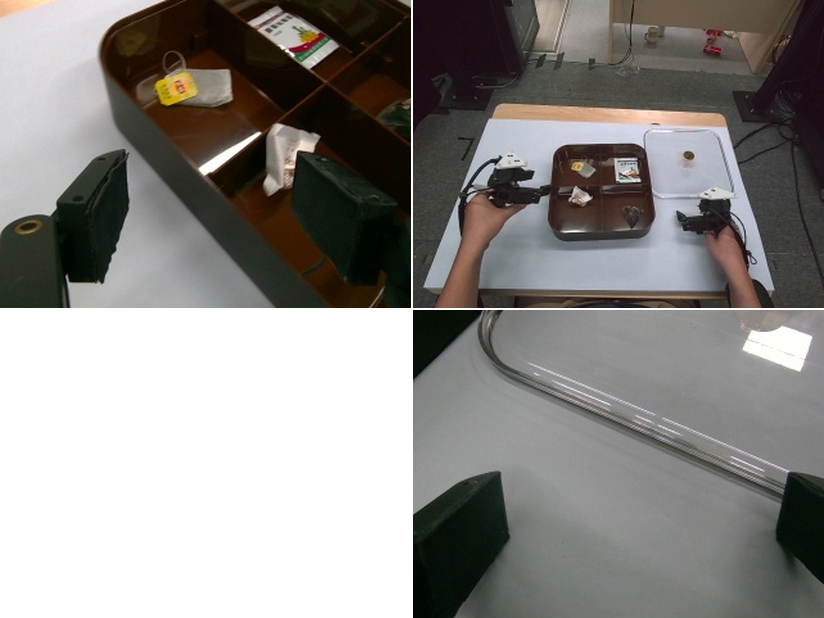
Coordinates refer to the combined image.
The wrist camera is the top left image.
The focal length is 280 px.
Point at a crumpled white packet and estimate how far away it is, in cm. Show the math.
Pixel: (287, 154)
Endpoints: (275, 192), (296, 129)
Span in pixels = √((296 - 275)² + (192 - 129)²) = 66 px
Actual span ≈ 4.3 cm
Depth = focal length · actual span / span in pixels = 280 · 4.3 / 66 = 18.2 cm
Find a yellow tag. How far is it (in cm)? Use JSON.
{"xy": [176, 89], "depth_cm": 23.8}
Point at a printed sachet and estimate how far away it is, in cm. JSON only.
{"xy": [297, 35], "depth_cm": 28.6}
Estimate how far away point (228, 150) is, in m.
0.222
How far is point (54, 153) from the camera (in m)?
0.211
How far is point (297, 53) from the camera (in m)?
0.274
